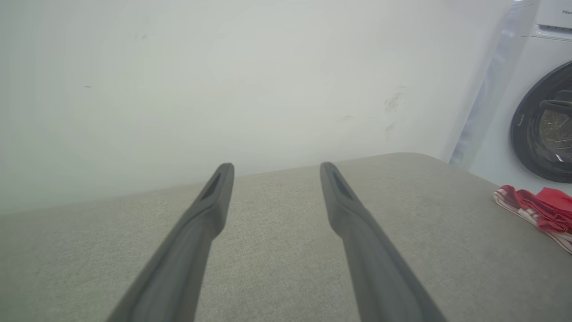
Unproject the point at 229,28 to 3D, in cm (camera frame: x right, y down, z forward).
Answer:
(-12.2, -26.7, 46.7)

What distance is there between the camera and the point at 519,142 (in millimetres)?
804

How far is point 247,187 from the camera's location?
1.310 ft

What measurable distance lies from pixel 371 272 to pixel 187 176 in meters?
0.559

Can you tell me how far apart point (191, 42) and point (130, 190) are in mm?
361

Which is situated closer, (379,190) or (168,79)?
(379,190)

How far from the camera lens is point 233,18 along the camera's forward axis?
46.4cm

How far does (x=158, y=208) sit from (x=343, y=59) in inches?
22.45

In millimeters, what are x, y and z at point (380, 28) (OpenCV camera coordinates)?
(272, -358, 624)

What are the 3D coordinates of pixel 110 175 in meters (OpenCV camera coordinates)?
(-0.388, 0.051, 0.474)

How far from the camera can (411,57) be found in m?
0.711

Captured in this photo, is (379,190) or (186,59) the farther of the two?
(186,59)

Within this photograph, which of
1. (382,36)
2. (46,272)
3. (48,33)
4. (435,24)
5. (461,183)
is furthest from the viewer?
(435,24)

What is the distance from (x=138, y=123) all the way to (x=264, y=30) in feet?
1.133

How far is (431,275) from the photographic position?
0.247 meters

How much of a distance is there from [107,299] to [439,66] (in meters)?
1.038

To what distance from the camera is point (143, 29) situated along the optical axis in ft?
1.336

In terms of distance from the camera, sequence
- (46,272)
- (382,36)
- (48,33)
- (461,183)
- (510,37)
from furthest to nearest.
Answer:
(510,37)
(382,36)
(461,183)
(48,33)
(46,272)

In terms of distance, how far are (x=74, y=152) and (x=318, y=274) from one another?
0.522 meters

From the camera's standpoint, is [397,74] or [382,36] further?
[397,74]

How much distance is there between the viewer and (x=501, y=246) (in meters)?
0.300

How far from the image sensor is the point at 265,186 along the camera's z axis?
0.404 metres

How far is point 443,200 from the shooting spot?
1.290 feet
